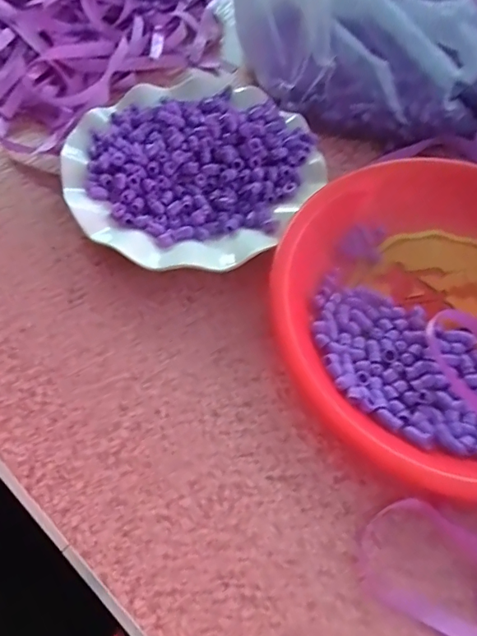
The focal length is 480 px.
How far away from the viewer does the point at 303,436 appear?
27.9 cm

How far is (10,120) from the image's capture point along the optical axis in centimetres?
40.1

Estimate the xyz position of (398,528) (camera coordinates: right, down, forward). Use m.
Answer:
(0.085, 0.112, 0.255)

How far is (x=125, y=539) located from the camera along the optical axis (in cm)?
24.9

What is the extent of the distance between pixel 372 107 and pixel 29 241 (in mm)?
289

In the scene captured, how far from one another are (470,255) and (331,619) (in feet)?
0.812

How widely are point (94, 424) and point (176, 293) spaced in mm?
99

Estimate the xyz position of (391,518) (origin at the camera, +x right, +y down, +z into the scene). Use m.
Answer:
(0.081, 0.107, 0.257)

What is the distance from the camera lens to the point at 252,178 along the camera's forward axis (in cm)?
34.8

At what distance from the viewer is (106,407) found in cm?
28.3

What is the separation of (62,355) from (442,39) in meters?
0.372

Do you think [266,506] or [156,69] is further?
[156,69]

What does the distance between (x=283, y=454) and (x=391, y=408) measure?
0.223 ft

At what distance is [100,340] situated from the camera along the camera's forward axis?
0.304 meters

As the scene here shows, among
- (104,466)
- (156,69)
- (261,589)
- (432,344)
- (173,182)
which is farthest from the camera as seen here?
(156,69)

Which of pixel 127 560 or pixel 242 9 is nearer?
pixel 127 560

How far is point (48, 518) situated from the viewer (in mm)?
252

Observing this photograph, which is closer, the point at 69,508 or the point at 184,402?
the point at 69,508

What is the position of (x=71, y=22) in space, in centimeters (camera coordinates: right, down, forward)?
(-15.1, -26.8, 43.7)

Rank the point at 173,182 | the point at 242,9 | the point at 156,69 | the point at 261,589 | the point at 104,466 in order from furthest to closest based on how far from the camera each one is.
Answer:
the point at 156,69
the point at 242,9
the point at 173,182
the point at 104,466
the point at 261,589

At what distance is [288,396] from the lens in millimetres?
290

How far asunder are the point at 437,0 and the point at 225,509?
1.489 ft

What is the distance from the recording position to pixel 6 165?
1.237 ft
